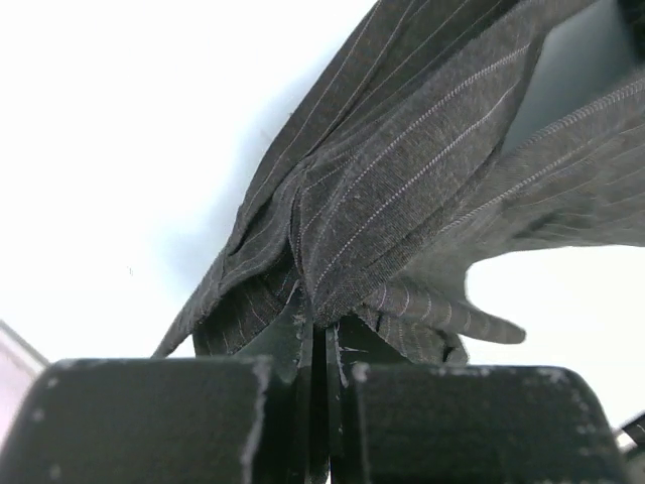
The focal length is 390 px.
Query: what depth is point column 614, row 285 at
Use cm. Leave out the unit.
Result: 25.8
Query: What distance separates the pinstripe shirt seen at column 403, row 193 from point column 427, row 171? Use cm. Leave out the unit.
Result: 1.0
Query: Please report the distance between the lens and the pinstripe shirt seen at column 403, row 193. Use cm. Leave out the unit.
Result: 11.5
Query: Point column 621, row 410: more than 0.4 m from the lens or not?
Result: no
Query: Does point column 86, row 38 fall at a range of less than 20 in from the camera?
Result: yes
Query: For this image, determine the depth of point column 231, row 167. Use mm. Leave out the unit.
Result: 263
